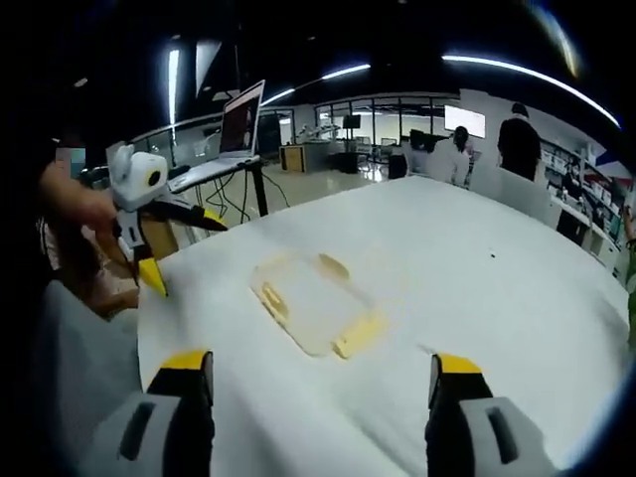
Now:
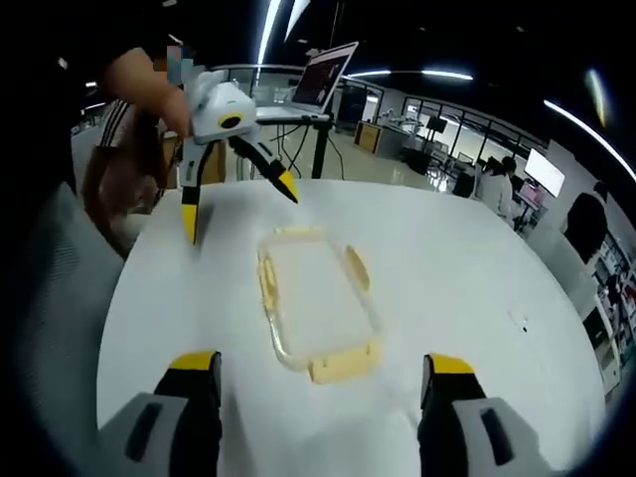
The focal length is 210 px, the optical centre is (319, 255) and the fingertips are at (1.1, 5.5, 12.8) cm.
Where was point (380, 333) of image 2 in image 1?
[373, 305]
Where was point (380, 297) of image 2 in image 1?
[361, 281]
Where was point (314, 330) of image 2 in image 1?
[323, 322]
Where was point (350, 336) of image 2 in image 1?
[350, 317]
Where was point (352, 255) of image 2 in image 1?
[326, 259]
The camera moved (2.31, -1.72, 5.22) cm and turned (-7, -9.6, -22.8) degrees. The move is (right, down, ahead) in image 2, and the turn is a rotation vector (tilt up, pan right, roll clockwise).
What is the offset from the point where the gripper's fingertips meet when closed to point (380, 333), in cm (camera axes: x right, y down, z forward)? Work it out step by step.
Match in image 1: (373, 305)
Lens distortion: too large to triangulate
Estimated depth ≈ 19.9 cm
Right of the camera ≈ 6.3 cm
Down from the camera ≈ 8.1 cm
From the fingertips = (right, down, depth) - fingertips = (6.3, 8.1, 19.9) - (1.1, 5.5, 12.8) = (5.2, 2.6, 7.1) cm
Between the fingers? no
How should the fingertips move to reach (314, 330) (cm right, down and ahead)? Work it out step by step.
Match in image 1: (323, 322)
Lens distortion: small
With the camera's turn undone = (323, 322) rotated by (7, 9.6, 22.8) degrees = (336, 299)
Shift in y = 299 - 330 = -31 px
Pixels from centre = 299 - 255 = 44 px
Depth = (focal length × move down - pixels from centre × move ahead) / shift = (210 × (-1.72) - 44 × 5.22) / (-31) = (-361.2 - 229.68) / (-31) = -590.88 / (-31) = 19.1 cm
Right of the camera ≈ -0.5 cm
Down from the camera ≈ 7.2 cm
From the fingertips = (right, down, depth) - fingertips = (-0.5, 7.2, 19.1) - (1.1, 5.5, 12.8) = (-1.6, 1.7, 6.3) cm
Between the fingers? no
